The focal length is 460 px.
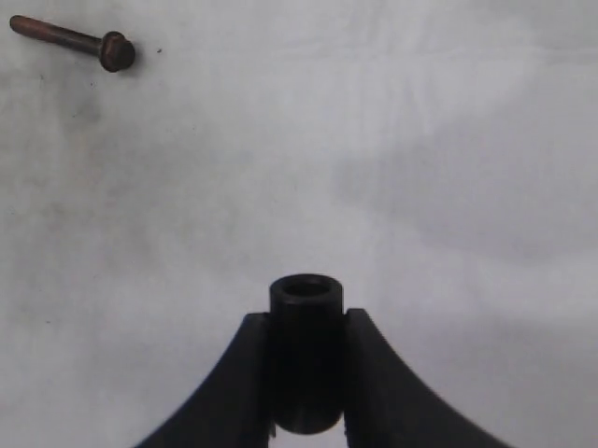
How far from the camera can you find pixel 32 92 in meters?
0.254

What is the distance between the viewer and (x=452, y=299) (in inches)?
8.52

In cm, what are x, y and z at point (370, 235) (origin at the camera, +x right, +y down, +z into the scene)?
(3.3, 1.5, 22.5)

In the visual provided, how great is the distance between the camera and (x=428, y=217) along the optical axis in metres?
0.220

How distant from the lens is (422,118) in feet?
0.716

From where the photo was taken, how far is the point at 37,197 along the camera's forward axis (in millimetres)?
256

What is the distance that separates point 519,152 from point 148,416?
0.228 m

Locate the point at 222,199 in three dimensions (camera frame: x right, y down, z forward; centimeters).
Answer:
(-4.2, -0.3, 23.9)

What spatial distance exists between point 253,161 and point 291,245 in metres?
0.048

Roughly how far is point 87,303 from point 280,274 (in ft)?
0.358

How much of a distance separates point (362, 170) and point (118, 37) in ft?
0.469

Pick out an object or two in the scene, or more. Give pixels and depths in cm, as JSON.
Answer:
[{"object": "bolt", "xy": [76, 42], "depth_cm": 24.2}, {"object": "black sleeve", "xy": [306, 365], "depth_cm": 10.1}]

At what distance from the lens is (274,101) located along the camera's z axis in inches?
9.17

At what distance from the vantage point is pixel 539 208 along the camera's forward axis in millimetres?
210

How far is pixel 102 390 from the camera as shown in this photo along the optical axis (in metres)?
0.249
